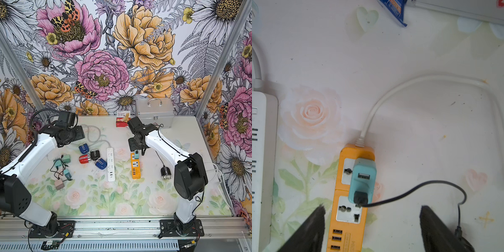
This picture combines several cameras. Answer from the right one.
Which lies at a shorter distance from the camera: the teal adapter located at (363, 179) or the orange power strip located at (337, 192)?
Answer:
teal adapter
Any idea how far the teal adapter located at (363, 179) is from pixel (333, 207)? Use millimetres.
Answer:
84
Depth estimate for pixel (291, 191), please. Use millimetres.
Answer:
217
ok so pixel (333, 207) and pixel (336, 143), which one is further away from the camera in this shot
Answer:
pixel (336, 143)
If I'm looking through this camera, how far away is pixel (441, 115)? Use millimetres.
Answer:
232
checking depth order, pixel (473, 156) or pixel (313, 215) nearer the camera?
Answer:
pixel (313, 215)
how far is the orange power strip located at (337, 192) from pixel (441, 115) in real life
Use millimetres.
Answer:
193
